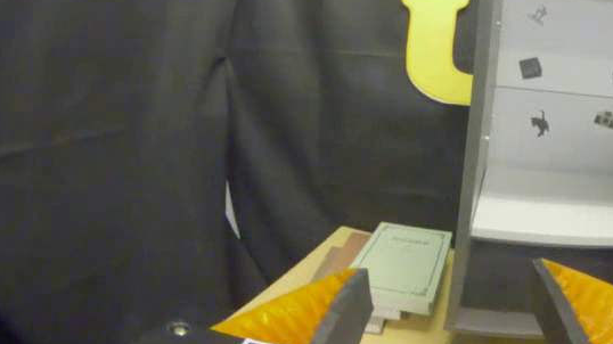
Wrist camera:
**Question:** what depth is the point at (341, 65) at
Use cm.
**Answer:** It's about 92.4 centimeters away.

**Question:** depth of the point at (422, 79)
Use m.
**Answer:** That's 0.820 meters.

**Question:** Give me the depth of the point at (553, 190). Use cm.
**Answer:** Close to 50.7 centimeters.

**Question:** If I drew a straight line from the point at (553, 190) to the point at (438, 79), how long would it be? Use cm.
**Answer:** Best guess: 43.2 centimeters.

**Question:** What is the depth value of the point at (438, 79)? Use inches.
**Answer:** Looks like 31.4 inches.

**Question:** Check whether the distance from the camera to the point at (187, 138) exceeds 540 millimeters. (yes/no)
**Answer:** yes

